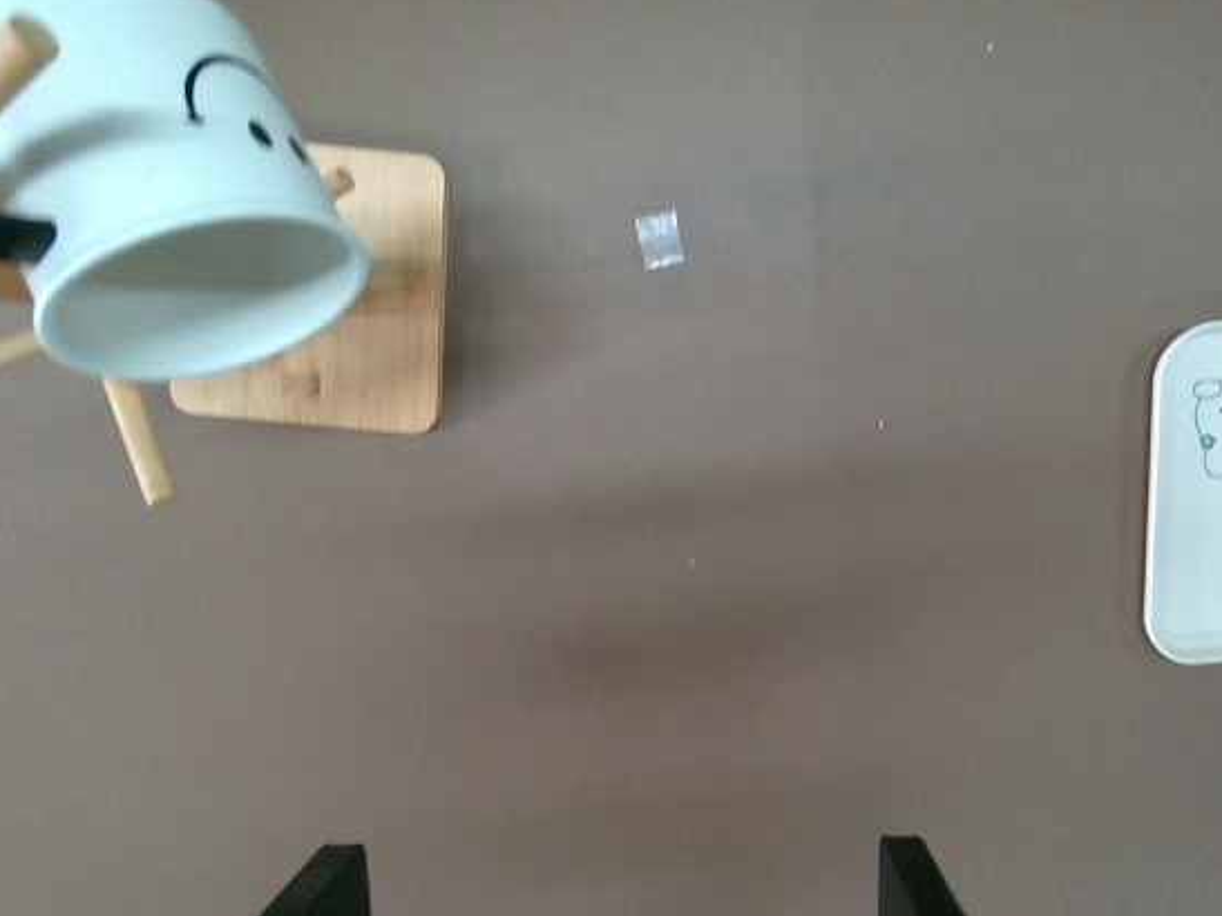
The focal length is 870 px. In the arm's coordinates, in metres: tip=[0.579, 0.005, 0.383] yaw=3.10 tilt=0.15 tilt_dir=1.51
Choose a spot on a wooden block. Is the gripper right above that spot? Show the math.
Wooden block: pixel (371, 371)
Where the gripper would land: (668, 484)
Gap right in the picture ≈ -0.178 m
Gap up in the picture ≈ 0.075 m
Picture right, in the arm's axes = (cos(yaw), sin(yaw)) = (cos(3.10), sin(3.10)) = (-0.999, 0.042)
Picture up, in the arm's axes = (-sin(yaw), cos(yaw)) = (-0.042, -0.999)
Move = gap right · picture right + gap up · picture up = -0.178 · (-0.999, 0.042) + 0.075 · (-0.042, -0.999) = (0.175, -0.082) m
New position = tip + move = (0.579, 0.005) + (0.175, -0.082) = (0.754, -0.077) m
Length of the move = √(0.175² + (-0.082)²) = 0.193 m
Lined up (within 0.02 m)? 0.193 ≥ 0.02, so no
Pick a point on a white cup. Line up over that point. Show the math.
White cup: pixel (173, 199)
Where the gripper would land: (668, 484)
Gap right in the picture ≈ -0.122 m
Gap up in the picture ≈ 0.134 m
Picture right, in the arm's axes = (cos(yaw), sin(yaw)) = (cos(3.10), sin(3.10)) = (-0.999, 0.042)
Picture up, in the arm's axes = (-sin(yaw), cos(yaw)) = (-0.042, -0.999)
Move = gap right · picture right + gap up · picture up = -0.122 · (-0.999, 0.042) + 0.134 · (-0.042, -0.999) = (0.116, -0.139) m
New position = tip + move = (0.579, 0.005) + (0.116, -0.139) = (0.695, -0.134) m
Length of the move = √(0.116² + (-0.139)²) = 0.181 m
Lined up to begin with (within 0.02 m)? 0.181 ≥ 0.02, so no
